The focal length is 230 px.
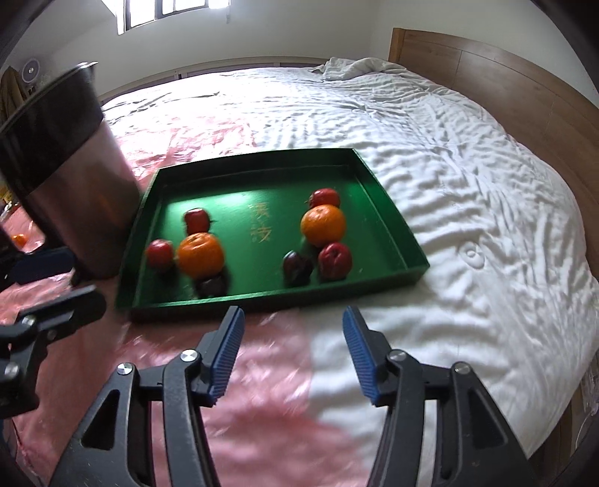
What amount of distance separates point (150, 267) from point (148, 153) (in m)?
0.281

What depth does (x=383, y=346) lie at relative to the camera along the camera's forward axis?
82 mm

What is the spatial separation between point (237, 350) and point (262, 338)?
67 millimetres

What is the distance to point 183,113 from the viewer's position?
50.8 centimetres

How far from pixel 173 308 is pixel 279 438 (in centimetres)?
12.7

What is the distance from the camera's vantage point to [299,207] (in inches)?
11.04

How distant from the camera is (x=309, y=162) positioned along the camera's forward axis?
332 mm

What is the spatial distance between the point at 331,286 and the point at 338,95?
72.1 cm

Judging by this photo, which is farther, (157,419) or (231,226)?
(231,226)

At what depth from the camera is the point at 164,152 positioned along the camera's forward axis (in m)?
0.347

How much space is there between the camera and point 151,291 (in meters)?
0.200

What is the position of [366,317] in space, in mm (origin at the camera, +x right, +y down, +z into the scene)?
(61, 55, 180)

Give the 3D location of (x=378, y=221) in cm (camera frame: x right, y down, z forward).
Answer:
(10.7, -3.7, 27.4)

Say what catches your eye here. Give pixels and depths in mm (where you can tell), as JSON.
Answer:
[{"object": "green tray", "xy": [397, 232], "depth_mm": 246}, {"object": "dark plum", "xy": [297, 267], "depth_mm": 209}, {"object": "pink plastic sheet", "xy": [243, 412], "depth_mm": 124}, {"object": "tall dark metal bucket", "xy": [71, 172]}]

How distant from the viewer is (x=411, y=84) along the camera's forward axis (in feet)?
2.282

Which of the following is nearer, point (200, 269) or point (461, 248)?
point (200, 269)

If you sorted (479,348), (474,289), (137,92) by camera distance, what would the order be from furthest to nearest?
(137,92), (474,289), (479,348)

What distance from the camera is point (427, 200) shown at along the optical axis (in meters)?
0.288
